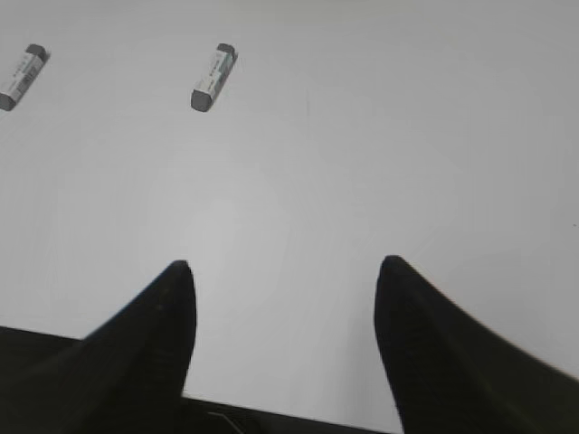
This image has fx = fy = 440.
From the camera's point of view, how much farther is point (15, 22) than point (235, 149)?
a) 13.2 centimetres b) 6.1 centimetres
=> b
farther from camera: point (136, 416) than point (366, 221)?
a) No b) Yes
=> a
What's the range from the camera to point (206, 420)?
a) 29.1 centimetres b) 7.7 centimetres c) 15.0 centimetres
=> a
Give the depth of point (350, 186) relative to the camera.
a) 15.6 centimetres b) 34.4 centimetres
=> b
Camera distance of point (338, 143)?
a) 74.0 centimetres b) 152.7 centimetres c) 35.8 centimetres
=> c
